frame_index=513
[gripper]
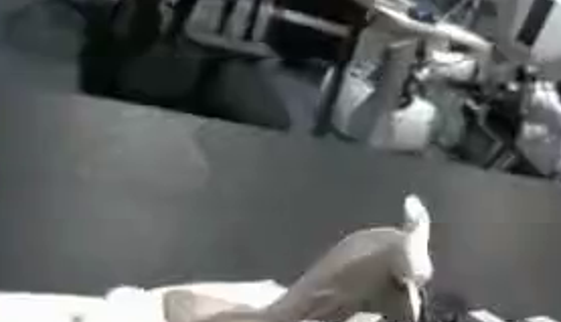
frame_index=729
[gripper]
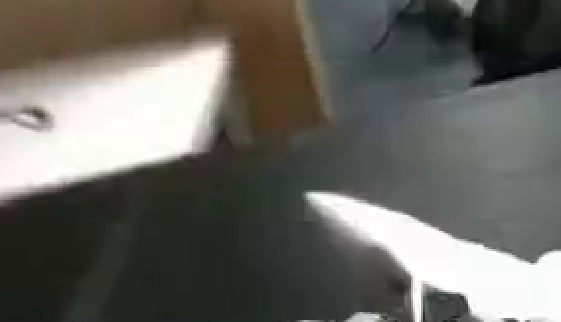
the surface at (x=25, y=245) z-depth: 59.0 centimeters
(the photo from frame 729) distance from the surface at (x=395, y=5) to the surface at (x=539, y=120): 388.7 centimeters
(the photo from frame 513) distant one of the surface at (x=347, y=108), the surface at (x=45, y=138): the surface at (x=347, y=108)
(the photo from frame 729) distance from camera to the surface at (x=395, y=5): 426.0 centimeters
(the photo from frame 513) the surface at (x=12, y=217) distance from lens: 41.9 centimeters
